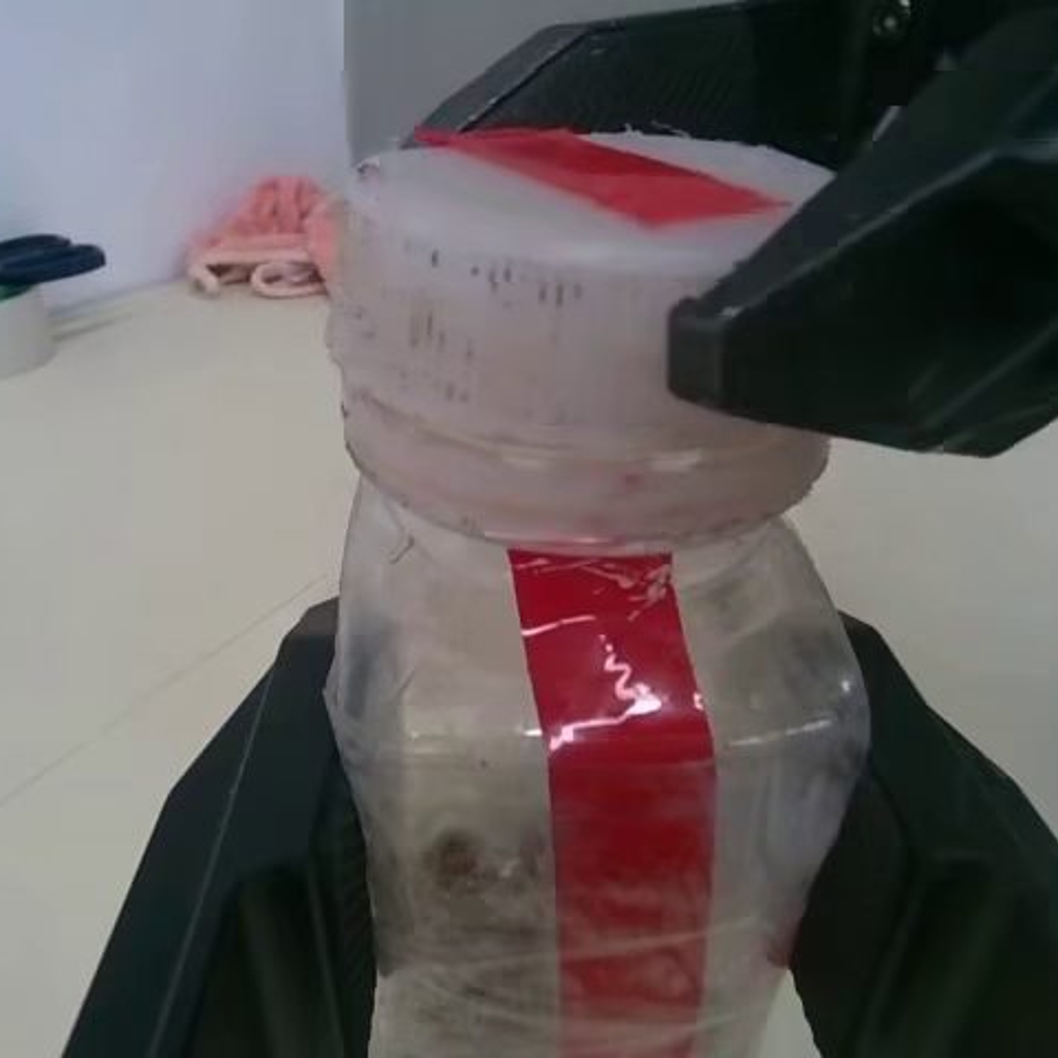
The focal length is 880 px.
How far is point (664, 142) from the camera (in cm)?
7.2
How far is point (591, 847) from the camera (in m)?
0.061
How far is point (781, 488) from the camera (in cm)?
6.1
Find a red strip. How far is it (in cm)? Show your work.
Location: (624, 721)
Endpoints: (553, 809), (715, 791)
Size in the image = √((715 - 553)² + (809 - 791)²) = 163 px
Actual size ≈ 1.1 cm
Depth = focal length × actual size / size in the image = 880 × 1.1 / 163 = 5.9 cm
